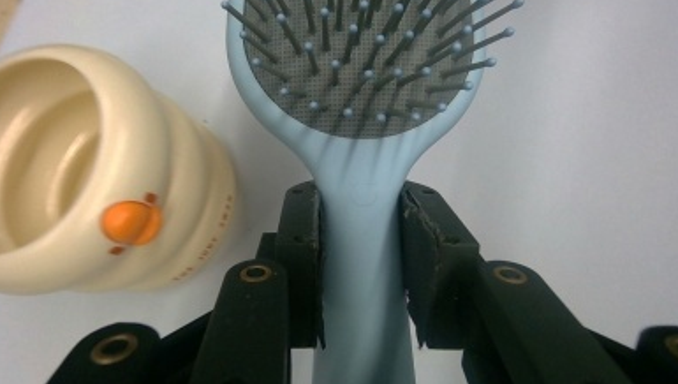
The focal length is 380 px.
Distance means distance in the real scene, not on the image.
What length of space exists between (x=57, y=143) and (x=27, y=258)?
0.083 meters

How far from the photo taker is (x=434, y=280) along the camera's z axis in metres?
0.074

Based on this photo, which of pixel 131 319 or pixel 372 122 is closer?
pixel 372 122

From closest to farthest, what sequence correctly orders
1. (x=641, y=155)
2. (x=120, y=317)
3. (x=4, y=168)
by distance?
1. (x=4, y=168)
2. (x=641, y=155)
3. (x=120, y=317)

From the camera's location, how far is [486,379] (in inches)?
2.43

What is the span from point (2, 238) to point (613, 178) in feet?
0.953

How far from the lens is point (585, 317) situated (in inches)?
7.39

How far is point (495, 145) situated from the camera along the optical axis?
0.212 meters

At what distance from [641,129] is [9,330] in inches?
15.09

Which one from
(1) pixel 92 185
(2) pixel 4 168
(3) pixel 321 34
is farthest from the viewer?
(2) pixel 4 168

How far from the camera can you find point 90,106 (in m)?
0.179

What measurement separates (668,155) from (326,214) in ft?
0.664

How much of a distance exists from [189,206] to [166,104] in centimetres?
4.8

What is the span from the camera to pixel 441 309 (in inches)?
2.93

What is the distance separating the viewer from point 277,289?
65mm

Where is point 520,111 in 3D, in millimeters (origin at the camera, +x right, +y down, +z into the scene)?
(100, -44, 214)

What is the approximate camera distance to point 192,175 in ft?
0.561

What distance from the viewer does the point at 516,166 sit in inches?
8.19

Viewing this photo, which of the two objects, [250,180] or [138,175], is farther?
[250,180]

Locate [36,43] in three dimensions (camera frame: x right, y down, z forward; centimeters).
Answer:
(-23.1, -11.3, 28.0)

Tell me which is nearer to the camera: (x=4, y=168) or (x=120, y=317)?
(x=4, y=168)

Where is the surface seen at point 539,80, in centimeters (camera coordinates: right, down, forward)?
(11.2, -6.3, 21.6)

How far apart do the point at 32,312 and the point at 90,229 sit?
0.158 m
